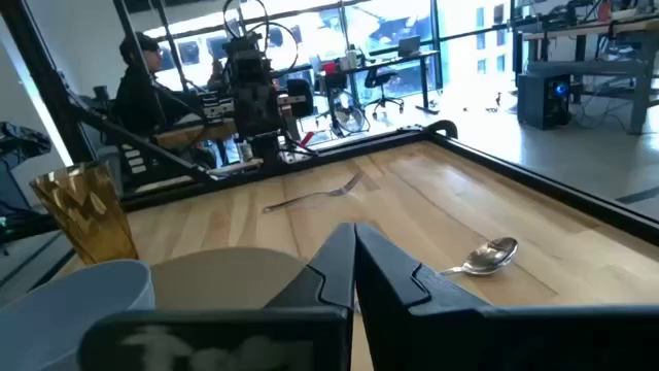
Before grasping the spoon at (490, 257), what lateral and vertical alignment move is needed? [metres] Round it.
right: 0.15 m, down: 0.13 m

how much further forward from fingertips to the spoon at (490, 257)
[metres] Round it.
0.20 m

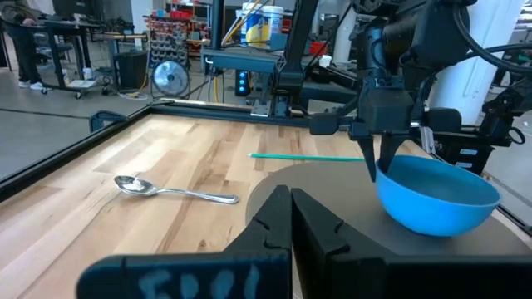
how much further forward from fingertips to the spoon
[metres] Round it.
0.21 m

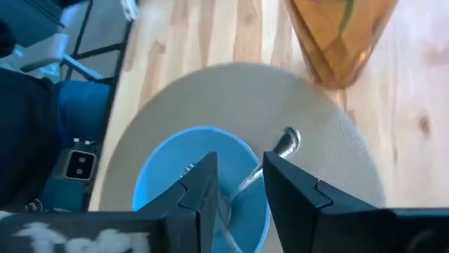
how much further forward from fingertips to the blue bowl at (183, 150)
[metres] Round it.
0.14 m

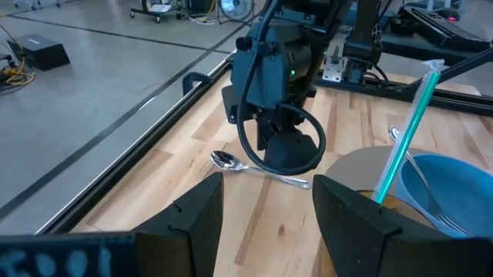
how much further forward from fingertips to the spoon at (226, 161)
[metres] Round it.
0.30 m

